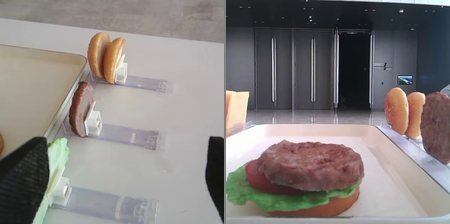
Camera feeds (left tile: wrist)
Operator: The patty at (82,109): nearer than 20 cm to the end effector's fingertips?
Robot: no
